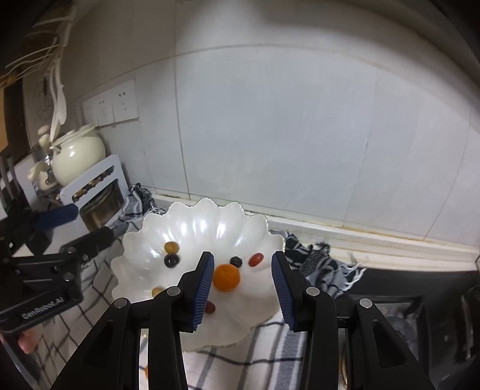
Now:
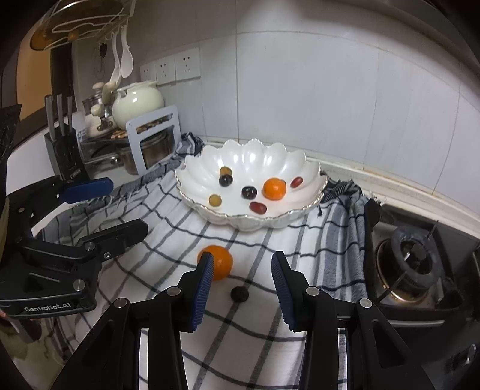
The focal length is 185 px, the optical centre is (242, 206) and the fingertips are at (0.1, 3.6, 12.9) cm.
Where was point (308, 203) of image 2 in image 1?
[266, 294]
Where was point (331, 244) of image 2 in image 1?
[288, 352]
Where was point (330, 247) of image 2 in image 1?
[286, 355]
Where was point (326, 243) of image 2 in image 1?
[281, 353]
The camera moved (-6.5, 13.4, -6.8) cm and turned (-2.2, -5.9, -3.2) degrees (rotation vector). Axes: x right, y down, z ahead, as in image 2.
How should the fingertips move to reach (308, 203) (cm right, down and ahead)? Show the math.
Same point in image 1: (266, 294)
Lens distortion: too large to triangulate
Depth by eye ≈ 30.4 cm
Right of the camera ≈ 11.2 cm
Down from the camera ≈ -0.4 cm
From the fingertips = (right, down, depth) - fingertips = (11.2, -0.4, 30.4) - (0.1, 3.6, 12.9) = (11.1, -4.0, 17.5) cm
Between the fingers? no
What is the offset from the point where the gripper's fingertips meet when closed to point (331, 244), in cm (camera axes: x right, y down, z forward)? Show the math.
Same point in image 1: (288, 352)
Lens distortion: too large to triangulate
Depth by eye ≈ 25.6 cm
Right of the camera ≈ 13.6 cm
Down from the camera ≈ 5.9 cm
From the fingertips = (right, down, depth) - fingertips = (13.6, 5.9, 25.6) - (0.1, 3.6, 12.9) = (13.5, 2.3, 12.7) cm
Between the fingers? no
